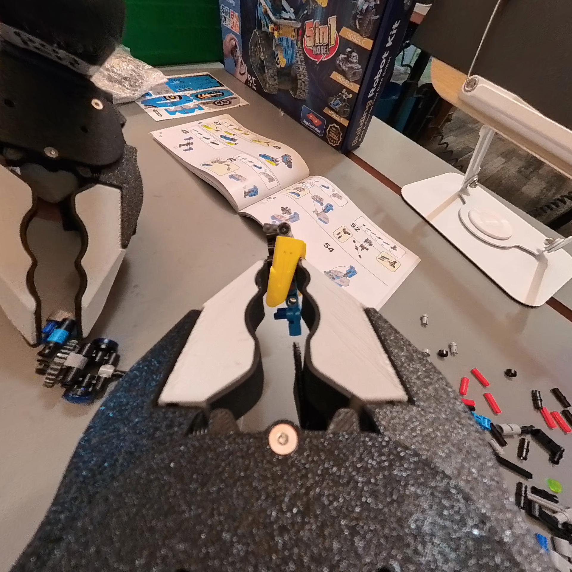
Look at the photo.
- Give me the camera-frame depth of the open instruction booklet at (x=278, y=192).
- 0.306m
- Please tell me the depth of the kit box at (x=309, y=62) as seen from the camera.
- 0.341m
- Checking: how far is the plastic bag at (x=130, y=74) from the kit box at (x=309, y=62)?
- 0.247m
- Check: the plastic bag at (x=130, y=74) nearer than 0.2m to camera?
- No
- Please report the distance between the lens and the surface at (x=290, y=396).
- 0.182m
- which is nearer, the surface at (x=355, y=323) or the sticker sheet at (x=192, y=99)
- The surface at (x=355, y=323)
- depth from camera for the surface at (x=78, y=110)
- 0.146m
